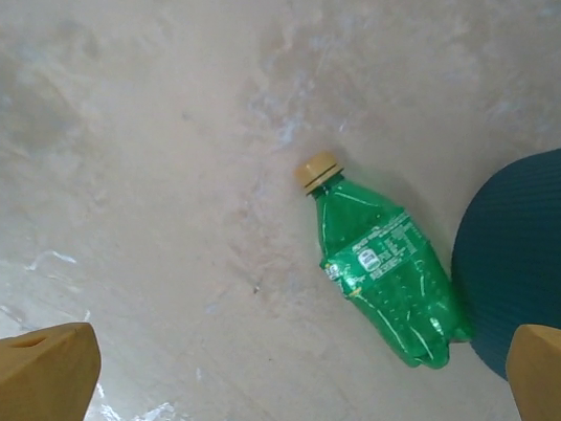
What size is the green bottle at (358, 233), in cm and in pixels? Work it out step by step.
Real size ~ 14.9 cm
Opposite edges: (302, 166), (449, 342)
Apparent size = sqrt((449 - 302)**2 + (342 - 166)**2) = 229 px
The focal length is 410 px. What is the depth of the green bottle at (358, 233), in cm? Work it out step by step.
Distance = focal length * real size / apparent size = 410 * 14.9 / 229 = 26.7 cm
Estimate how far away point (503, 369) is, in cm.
28.9
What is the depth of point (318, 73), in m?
0.304
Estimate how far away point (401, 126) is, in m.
0.318
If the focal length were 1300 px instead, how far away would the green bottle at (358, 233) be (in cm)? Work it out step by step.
Distance = focal length * real size / apparent size = 1300 * 14.9 / 229 = 84.6 cm
